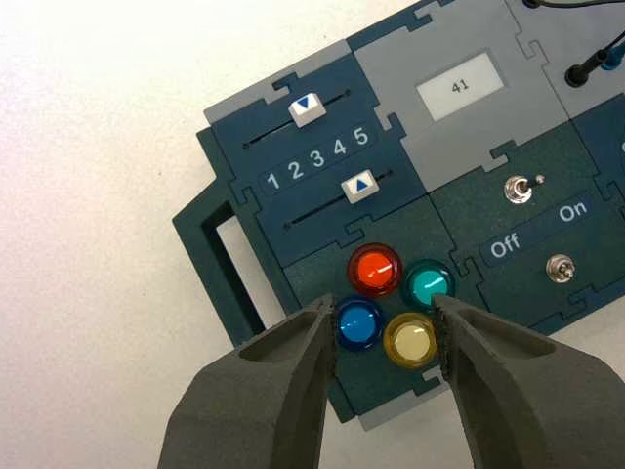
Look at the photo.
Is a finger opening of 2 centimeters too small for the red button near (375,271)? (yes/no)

Yes.

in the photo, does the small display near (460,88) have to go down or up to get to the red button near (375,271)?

Down.

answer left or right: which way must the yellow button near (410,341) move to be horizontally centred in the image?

Left.

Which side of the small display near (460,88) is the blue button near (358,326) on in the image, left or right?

Left.

